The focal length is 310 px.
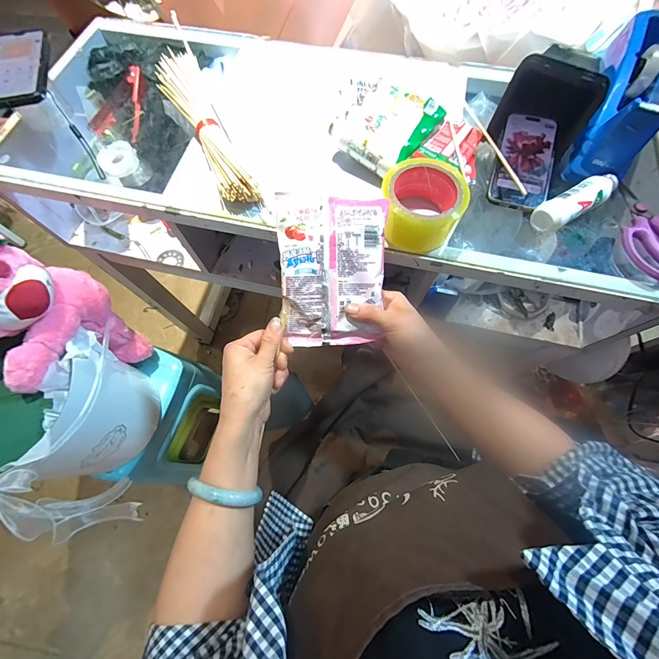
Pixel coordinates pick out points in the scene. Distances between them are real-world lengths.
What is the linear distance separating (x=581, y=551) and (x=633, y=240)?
1.289ft

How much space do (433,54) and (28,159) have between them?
0.81m

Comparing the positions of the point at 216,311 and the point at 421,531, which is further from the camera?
the point at 216,311

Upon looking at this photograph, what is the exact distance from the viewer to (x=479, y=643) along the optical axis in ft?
0.60

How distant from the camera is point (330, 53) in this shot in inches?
21.49

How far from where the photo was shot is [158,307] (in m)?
0.88

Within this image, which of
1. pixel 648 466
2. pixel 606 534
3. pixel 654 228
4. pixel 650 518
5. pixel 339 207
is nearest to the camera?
pixel 606 534

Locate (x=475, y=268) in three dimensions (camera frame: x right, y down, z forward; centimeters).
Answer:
(18.5, -7.7, 39.5)

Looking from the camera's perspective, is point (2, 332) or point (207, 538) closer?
point (207, 538)

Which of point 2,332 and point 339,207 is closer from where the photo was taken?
point 339,207

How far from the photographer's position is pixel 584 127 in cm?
40.1

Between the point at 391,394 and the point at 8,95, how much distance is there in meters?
0.69

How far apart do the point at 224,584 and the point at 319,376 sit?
0.84 metres

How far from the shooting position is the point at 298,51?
0.56 metres

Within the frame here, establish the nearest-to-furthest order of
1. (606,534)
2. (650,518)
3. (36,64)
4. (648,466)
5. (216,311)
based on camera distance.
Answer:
1. (606,534)
2. (650,518)
3. (36,64)
4. (648,466)
5. (216,311)

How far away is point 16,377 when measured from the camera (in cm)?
40.9

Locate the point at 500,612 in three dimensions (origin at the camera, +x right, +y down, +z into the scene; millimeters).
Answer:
(106, 176, 193)

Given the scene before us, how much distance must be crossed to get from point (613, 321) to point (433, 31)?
0.69m

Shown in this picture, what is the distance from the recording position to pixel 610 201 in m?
0.45

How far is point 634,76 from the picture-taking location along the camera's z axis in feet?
1.30

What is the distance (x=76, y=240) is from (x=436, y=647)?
78.9 cm

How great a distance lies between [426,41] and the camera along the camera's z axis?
0.67 metres

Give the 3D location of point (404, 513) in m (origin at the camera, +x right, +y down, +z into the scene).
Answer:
(0.060, 0.148, 0.250)
